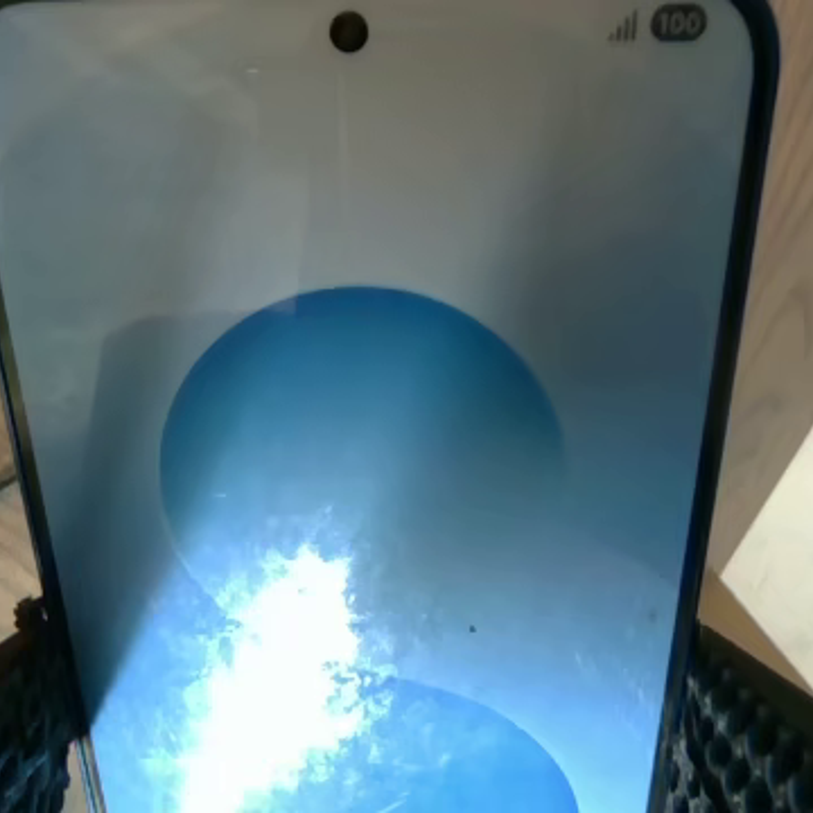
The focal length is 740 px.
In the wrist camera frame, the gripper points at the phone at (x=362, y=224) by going up.
